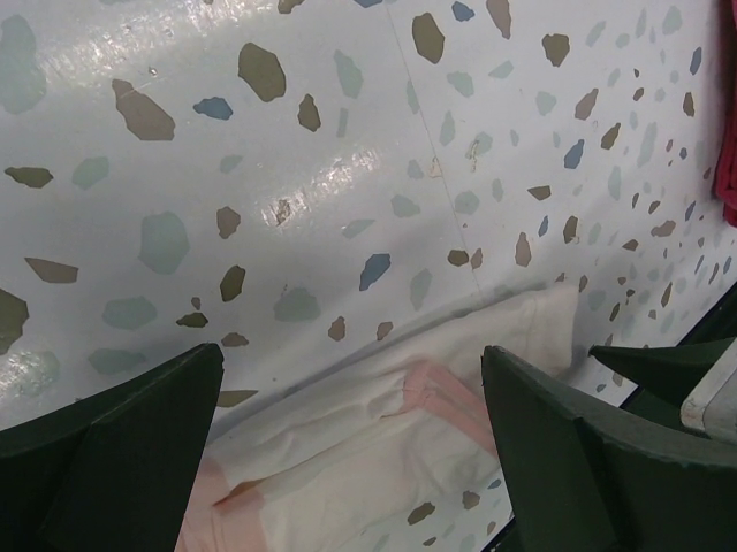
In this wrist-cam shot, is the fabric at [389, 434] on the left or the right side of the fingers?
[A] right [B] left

A

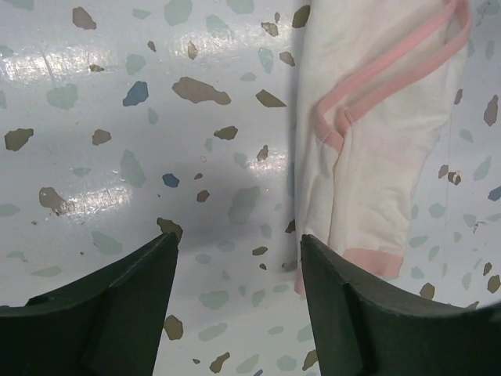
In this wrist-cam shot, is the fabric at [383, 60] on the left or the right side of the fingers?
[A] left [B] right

B

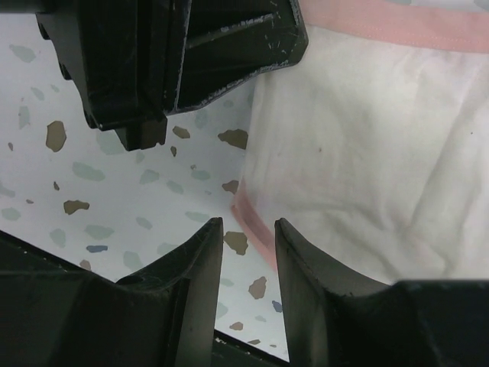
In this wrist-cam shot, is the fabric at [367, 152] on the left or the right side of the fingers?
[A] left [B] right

B

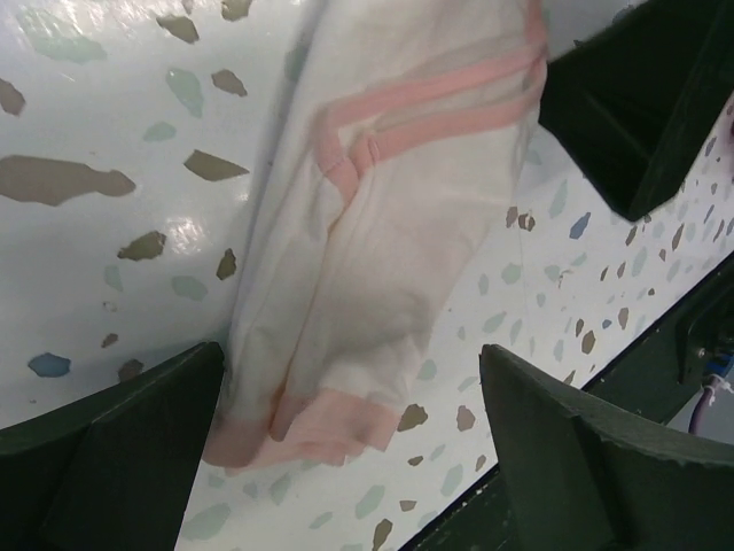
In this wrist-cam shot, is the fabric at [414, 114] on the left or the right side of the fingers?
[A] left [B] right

B

